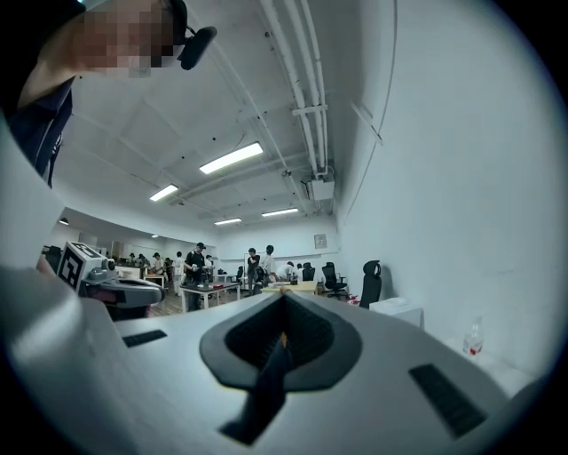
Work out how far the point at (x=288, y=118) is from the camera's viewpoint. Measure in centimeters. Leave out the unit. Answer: 206.8
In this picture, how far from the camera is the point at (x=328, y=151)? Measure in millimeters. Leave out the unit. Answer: 2584
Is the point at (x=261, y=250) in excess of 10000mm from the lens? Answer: no
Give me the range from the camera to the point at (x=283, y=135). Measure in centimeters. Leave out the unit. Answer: 241.3
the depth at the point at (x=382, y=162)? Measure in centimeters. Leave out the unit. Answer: 92.1
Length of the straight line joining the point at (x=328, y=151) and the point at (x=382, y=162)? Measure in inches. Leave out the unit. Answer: 77.6
